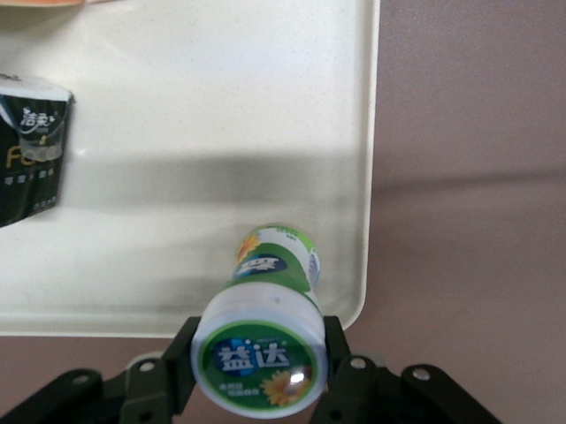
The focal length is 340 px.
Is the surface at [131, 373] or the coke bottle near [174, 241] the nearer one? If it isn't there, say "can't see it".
can't see it
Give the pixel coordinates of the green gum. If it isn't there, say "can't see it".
[265, 341]
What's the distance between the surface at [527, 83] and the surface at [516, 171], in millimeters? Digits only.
48
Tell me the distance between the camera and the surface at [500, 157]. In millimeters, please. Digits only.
194
